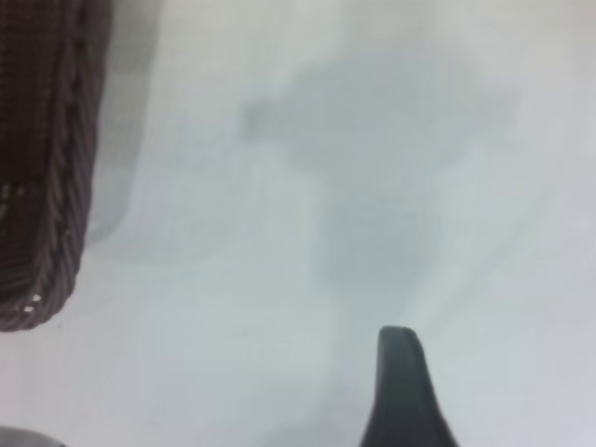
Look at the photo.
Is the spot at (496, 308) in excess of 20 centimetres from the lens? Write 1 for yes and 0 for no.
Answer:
1
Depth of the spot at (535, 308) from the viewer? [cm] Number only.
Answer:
39.1
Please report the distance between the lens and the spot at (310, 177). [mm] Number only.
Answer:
345
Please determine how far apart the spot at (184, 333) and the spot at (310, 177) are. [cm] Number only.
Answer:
13.5
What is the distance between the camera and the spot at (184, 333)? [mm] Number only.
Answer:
378
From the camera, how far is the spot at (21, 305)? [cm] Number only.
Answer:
25.4
